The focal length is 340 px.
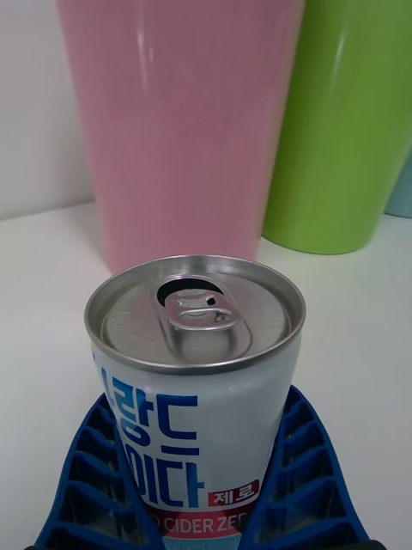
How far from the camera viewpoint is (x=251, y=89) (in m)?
0.202

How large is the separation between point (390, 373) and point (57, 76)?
0.405 metres

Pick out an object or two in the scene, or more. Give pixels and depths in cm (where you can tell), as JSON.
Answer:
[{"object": "pink bin", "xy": [179, 120], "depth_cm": 20.1}, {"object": "can", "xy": [195, 386]}]

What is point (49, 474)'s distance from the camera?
178 mm

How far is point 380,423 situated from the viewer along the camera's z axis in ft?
0.671

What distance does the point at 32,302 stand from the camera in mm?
288

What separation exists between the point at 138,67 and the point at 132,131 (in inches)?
1.44

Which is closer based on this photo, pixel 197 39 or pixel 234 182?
pixel 197 39

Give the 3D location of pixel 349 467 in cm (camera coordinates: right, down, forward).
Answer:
(7.9, 10.4, 18.3)

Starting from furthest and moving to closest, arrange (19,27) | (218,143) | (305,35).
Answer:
(19,27), (305,35), (218,143)

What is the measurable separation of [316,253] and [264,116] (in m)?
0.173

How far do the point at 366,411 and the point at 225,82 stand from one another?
21.7 cm

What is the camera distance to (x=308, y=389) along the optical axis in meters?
0.223

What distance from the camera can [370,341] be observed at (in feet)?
0.850

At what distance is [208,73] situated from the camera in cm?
18.7

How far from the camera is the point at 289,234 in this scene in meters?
0.350

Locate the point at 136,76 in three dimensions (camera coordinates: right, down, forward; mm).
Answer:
(-38, -112, 187)

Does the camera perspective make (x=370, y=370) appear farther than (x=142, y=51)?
Yes
